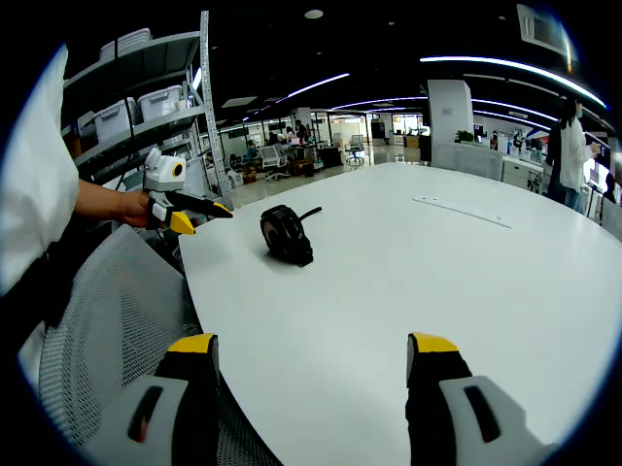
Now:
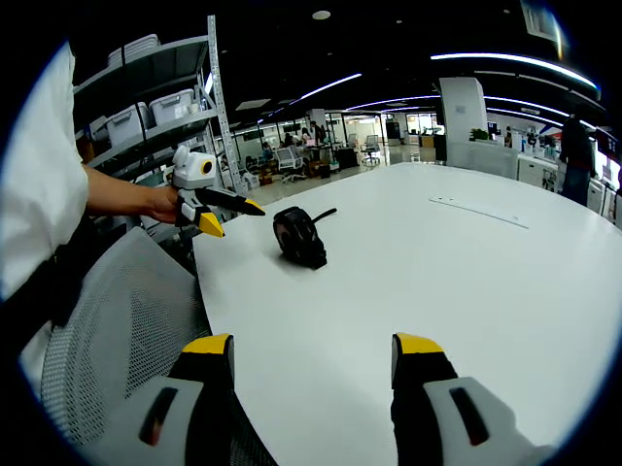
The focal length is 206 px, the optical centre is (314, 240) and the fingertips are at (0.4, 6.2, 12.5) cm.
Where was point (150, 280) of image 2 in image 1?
[138, 278]
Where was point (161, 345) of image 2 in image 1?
[152, 344]
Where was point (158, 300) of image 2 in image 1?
[147, 299]
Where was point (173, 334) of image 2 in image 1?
[163, 333]
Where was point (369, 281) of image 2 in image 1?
[356, 278]
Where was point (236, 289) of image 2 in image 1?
[224, 287]
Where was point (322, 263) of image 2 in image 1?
[309, 261]
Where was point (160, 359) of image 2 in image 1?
[151, 359]
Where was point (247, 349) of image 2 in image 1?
[237, 347]
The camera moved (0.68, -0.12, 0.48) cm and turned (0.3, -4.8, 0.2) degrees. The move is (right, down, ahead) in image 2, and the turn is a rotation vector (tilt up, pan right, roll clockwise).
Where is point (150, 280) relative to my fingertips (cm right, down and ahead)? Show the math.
Same point in image 1: (138, 278)
Lens distortion: too large to triangulate
Estimated depth ≈ 22.4 cm
Right of the camera ≈ -23.8 cm
Down from the camera ≈ 5.8 cm
From the fingertips = (right, down, depth) − fingertips = (-23.8, 5.8, 22.4) − (0.4, 6.2, 12.5) = (-24.2, -0.4, 9.9) cm
If I closed now, would that point be between the fingertips? no
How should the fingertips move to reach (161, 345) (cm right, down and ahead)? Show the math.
Same point in image 1: (152, 344)
Lens distortion: too large to triangulate
Estimated depth ≈ 16.6 cm
Right of the camera ≈ -17.7 cm
Down from the camera ≈ 12.2 cm
From the fingertips = (right, down, depth) − fingertips = (-17.7, 12.2, 16.6) − (0.4, 6.2, 12.5) = (-18.1, 6.0, 4.1) cm
If I closed now, would that point be between the fingertips? no
